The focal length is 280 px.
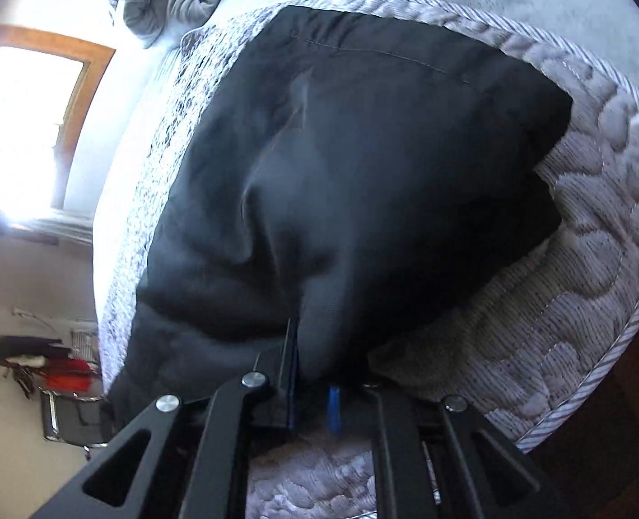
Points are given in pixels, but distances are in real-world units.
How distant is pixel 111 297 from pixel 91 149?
1503mm

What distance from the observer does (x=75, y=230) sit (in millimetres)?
1565

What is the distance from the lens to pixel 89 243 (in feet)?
5.558

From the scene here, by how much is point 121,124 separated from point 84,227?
0.898m

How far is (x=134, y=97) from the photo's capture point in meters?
1.259

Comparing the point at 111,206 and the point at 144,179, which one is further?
the point at 111,206

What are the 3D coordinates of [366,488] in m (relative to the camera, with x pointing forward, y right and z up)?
(0.100, 0.024, -0.112)

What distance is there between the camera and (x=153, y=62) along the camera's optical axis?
1.145 m

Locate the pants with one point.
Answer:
[378, 166]

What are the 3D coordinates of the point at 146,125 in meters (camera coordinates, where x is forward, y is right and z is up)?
(0.695, -0.558, 0.439)

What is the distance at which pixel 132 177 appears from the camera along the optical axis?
690mm

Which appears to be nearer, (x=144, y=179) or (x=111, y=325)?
(x=144, y=179)

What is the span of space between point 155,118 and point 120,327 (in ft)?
1.879

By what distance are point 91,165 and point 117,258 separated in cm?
148.6

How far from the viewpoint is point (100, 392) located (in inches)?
65.84

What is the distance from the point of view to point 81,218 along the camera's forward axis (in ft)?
5.228

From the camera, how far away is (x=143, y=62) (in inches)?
44.20

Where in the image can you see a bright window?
[11, 121]

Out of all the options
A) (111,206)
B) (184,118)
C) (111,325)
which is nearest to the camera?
(184,118)
